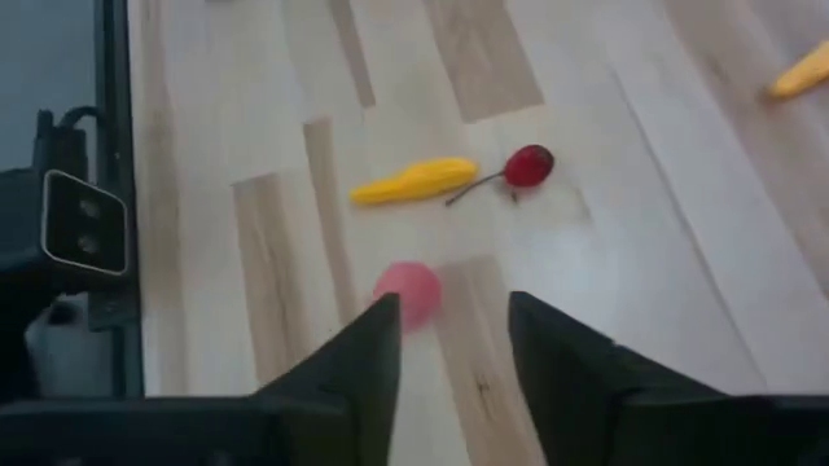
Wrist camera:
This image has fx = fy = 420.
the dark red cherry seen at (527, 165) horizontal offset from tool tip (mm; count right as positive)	43
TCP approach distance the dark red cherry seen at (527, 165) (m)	0.105
